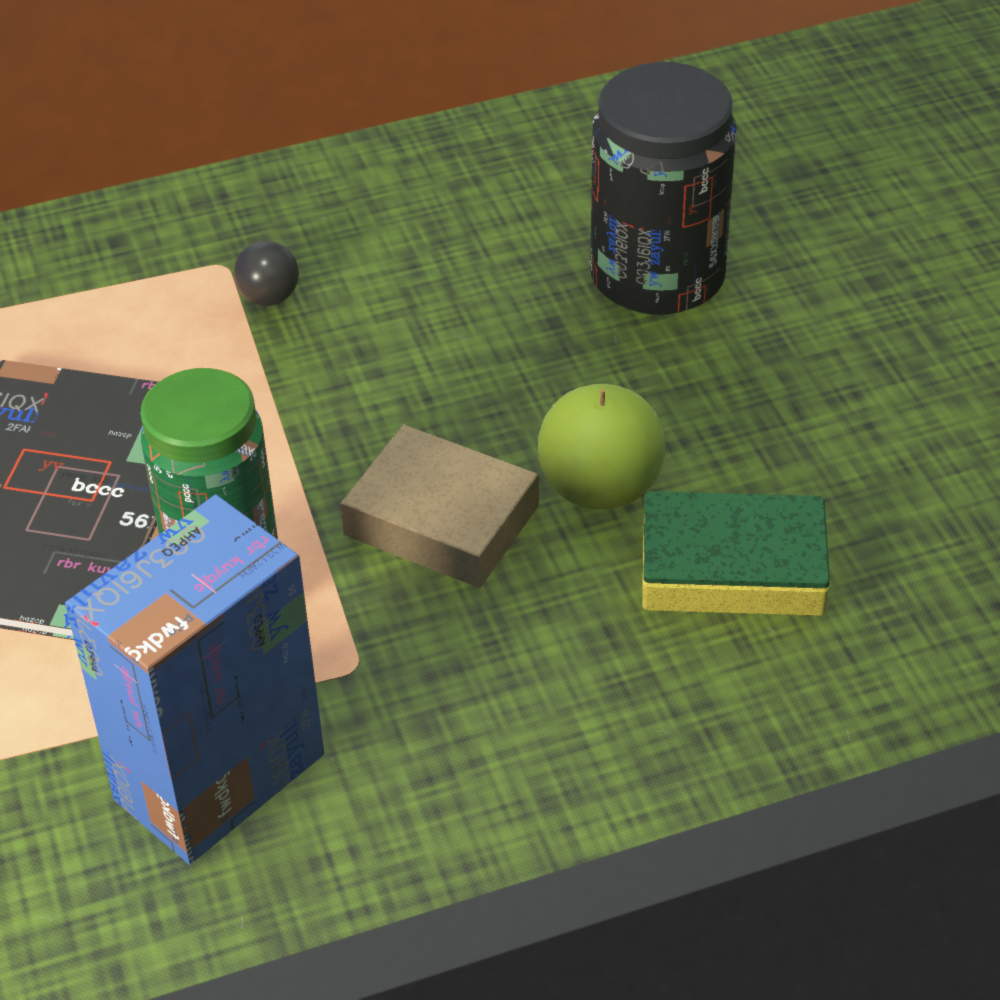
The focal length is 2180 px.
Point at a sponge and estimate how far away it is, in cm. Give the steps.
Pixel: (735, 553)
Edge pixels: (643, 550), (827, 555)
Apparent span = √((827 − 643)² + (555 − 550)²) = 184 px
Physical span ≈ 9.8 cm
Depth = focal length × physical span / apparent span = 2180 × 9.8 / 184 = 116.1 cm
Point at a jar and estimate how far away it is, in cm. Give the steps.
Pixel: (661, 187)
Edge pixels: (661, 314), (665, 62)
Apparent span = √((665 − 661)² + (314 − 62)²) = 252 px
Physical span ≈ 15.1 cm
Depth = focal length × physical span / apparent span = 2180 × 15.1 / 252 = 130.6 cm
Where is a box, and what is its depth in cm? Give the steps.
Pixel: (440, 505)
Edge pixels: (363, 474), (518, 534)
Apparent span = √((518 − 363)² + (534 − 474)²) = 166 px
Physical span ≈ 9.2 cm
Depth = focal length × physical span / apparent span = 2180 × 9.2 / 166 = 120.8 cm
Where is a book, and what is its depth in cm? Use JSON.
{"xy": [67, 488], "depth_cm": 122.9}
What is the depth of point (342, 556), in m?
1.204
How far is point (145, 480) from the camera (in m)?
1.232
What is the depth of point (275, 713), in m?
1.053
